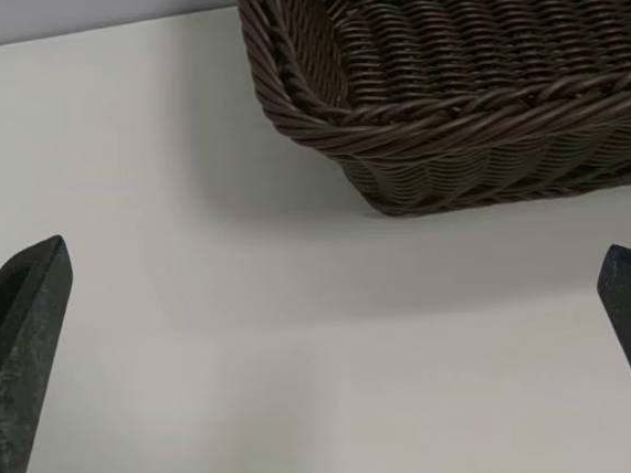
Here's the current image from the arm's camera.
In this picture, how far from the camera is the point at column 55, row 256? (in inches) Estimated at 4.3 in.
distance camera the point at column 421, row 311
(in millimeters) It's 302 mm away.
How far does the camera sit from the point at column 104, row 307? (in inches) Roughly 12.6 in.
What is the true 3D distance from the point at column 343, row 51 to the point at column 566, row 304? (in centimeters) My estimate is 17.1 cm.
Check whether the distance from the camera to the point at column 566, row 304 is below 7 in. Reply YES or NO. NO
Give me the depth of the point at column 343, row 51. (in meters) Approximately 0.375 m.
